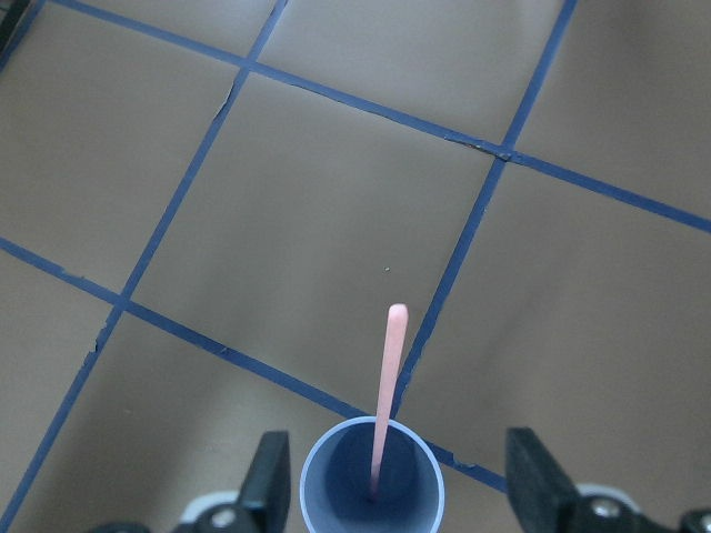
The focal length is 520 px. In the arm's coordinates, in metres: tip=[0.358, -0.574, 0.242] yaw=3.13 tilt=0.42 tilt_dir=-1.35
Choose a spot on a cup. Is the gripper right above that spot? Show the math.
Cup: pixel (349, 493)
Spot straight below the gripper: (406, 439)
Error right in the picture ≈ -0.044 m
Error up in the picture ≈ -0.038 m
Picture right, in the arm's axes = (cos(yaw), sin(yaw)) = (cos(3.13), sin(3.13)) = (-1.000, 0.012)
Picture up, in the arm's axes = (-sin(yaw), cos(yaw)) = (-0.012, -1.000)
Move = error right × picture right + error up × picture up = -0.044 × (-1.000, 0.012) + (-0.038) × (-0.012, -1.000) = (0.044, 0.037) m
Goal = tip + move = (0.358, -0.574) + (0.044, 0.037) = (0.402, -0.537) m
Length of the move = √(0.044² + 0.037²) = 0.057 m
Lined up (within 0.02 m)? 0.057 ≥ 0.02, so no
